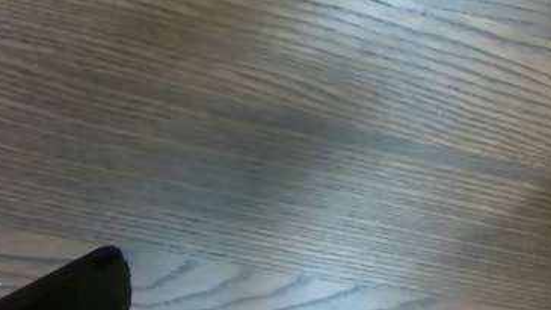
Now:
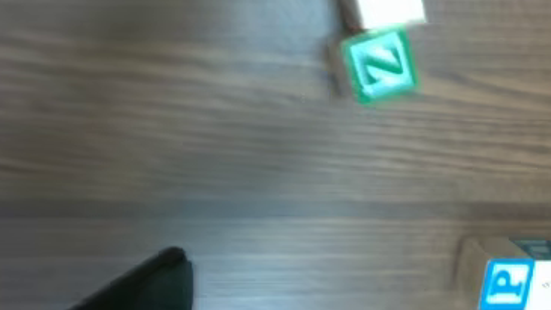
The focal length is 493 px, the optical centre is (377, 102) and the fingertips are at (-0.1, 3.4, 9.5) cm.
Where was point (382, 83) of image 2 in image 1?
out of view
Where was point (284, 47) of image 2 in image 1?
out of view
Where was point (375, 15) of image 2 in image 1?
out of view
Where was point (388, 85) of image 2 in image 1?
out of view
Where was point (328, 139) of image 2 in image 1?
out of view
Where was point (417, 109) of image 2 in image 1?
out of view
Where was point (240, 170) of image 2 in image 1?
[500, 133]
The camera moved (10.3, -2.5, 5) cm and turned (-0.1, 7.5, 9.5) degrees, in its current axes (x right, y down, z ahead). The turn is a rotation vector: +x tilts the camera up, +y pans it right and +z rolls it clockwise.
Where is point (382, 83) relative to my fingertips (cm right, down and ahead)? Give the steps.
Match in image 1: out of view, so can't triangulate
Depth by eye: about 22.6 cm
Right of the camera = (x - centre x) * depth / focal length = (382 - 377) * 22.6 / 493 = 0.2 cm
Down from the camera = (y - centre y) * depth / focal length = (83 - 102) * 22.6 / 493 = -0.9 cm
From the fingertips = (right, down, depth) - fingertips = (0.2, -0.9, 22.6) - (-0.1, 3.4, 9.5) = (0.3, -4.3, 13.1) cm
Between the fingers? no
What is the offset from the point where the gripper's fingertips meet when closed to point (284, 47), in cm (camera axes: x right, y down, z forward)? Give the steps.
Match in image 1: out of view, so can't triangulate
Depth by eye: about 23.8 cm
Right of the camera = (x - centre x) * depth / focal length = (284 - 377) * 23.8 / 493 = -4.5 cm
Down from the camera = (y - centre y) * depth / focal length = (47 - 102) * 23.8 / 493 = -2.7 cm
From the fingertips = (right, down, depth) - fingertips = (-4.5, -2.7, 23.8) - (-0.1, 3.4, 9.5) = (-4.4, -6.1, 14.3) cm
Between the fingers? no
